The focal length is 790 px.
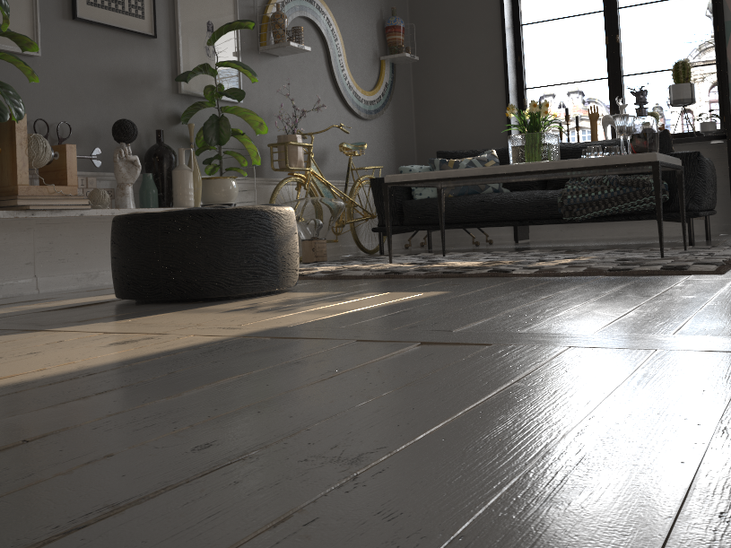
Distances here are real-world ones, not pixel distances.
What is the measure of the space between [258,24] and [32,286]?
8.14 feet

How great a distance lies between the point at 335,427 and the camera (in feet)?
3.41

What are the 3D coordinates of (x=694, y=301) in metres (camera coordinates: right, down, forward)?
(0.87, 0.07, 2.10)

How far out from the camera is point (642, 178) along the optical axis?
15.7 feet

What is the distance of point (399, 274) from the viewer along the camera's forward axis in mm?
3569

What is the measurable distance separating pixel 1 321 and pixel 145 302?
546 millimetres

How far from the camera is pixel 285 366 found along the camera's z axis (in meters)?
1.50

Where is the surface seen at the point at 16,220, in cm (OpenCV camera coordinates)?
(-166, -26, 381)

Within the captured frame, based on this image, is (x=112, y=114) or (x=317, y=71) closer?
(x=112, y=114)

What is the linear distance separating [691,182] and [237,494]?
14.8ft

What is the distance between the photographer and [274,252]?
3.00 m

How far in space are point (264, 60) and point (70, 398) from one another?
4.47 metres

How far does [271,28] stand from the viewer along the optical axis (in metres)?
5.42

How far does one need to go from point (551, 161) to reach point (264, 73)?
245 cm

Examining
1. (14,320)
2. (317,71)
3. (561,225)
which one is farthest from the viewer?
(561,225)

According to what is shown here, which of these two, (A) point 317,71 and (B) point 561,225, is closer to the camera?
(A) point 317,71

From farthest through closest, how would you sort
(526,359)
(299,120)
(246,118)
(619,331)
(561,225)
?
(561,225), (299,120), (246,118), (619,331), (526,359)

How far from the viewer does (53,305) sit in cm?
313

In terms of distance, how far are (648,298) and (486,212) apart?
312cm

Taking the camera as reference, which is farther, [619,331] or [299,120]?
[299,120]

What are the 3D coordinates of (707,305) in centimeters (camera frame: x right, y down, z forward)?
(86, 8, 200)

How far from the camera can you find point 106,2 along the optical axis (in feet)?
13.9

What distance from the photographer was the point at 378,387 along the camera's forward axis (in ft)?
4.20
